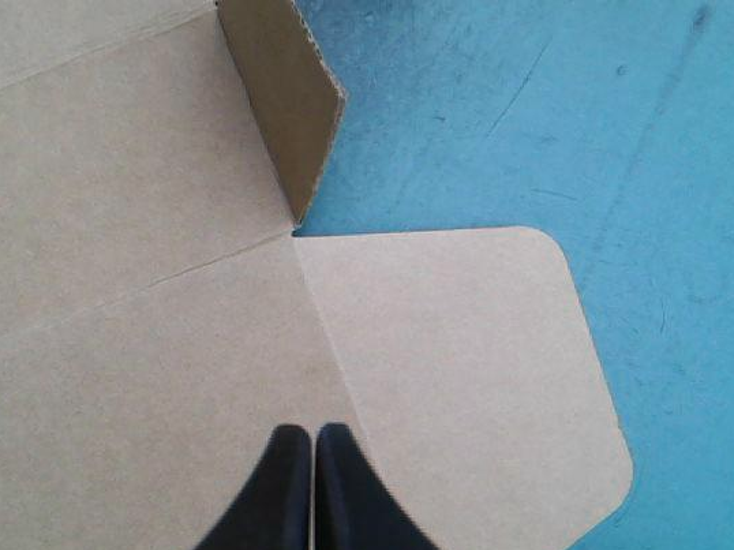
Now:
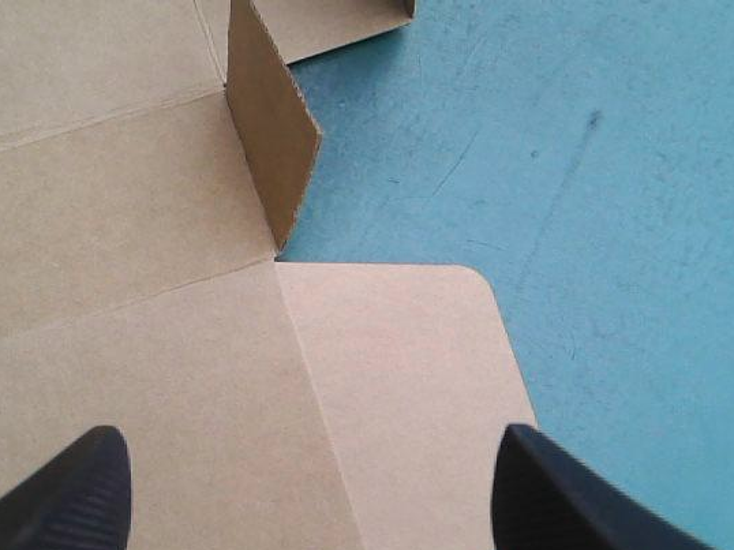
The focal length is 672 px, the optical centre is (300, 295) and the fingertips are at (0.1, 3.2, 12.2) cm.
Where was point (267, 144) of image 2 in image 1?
[273, 92]
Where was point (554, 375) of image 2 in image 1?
[638, 352]
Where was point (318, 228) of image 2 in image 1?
[345, 185]
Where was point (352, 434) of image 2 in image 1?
[395, 435]
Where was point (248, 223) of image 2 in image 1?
[258, 189]
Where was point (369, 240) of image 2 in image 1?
[408, 197]
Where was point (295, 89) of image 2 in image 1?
[304, 31]
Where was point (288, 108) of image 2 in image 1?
[297, 54]
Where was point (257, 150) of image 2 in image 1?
[262, 98]
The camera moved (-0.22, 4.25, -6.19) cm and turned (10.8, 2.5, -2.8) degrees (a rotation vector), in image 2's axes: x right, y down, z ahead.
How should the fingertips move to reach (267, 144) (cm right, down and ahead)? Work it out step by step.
In image 1: (273, 92)
Lens distortion: small
With the camera's turn undone = (273, 92) rotated by (-10.8, -2.5, 2.8) degrees = (252, 222)
Disparity in y = 222 - 144 = 78 px
Pixels from centre = 222 - 295 = -73 px
Depth = (focal length * move down - pixels from centre * move ahead) / disparity = (672 * 4.25 - (-73) * (-6.19)) / 78 = (2856 - 451.87) / 78 = 2404.13 / 78 = 30.8 cm
Right of the camera = (x - centre x) * depth / focal length = (267 - 300) * 30.8 / 672 = -1.5 cm
Down from the camera = (y - centre y) * depth / focal length = (144 - 295) * 30.8 / 672 = -6.9 cm
From the fingertips = (right, down, depth) - fingertips = (-1.5, -6.9, 30.8) - (0.1, 3.2, 12.2) = (-1.6, -10.1, 18.6) cm
Is that point where the fingertips would close? no
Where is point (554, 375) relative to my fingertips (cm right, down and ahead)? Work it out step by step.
In image 1: (638, 352)
Lens distortion: small
With the camera's turn undone = (638, 352) rotated by (-10.8, -2.5, 2.8) degrees = (607, 497)
Disparity in y = 497 - 375 = 122 px
Pixels from centre = 497 - 295 = 202 px
Depth = (focal length * move down - pixels from centre * move ahead) / disparity = (672 * 4.25 - 202 * (-6.19)) / 122 = (2856 - (-1250.38)) / 122 = 4106.38 / 122 = 33.7 cm
Right of the camera = (x - centre x) * depth / focal length = (554 - 300) * 33.7 / 672 = 12.7 cm
Down from the camera = (y - centre y) * depth / focal length = (375 - 295) * 33.7 / 672 = 4.0 cm
From the fingertips = (right, down, depth) - fingertips = (12.7, 4.0, 33.7) - (0.1, 3.2, 12.2) = (12.6, 0.8, 21.5) cm
Is that point where the fingertips would close? no
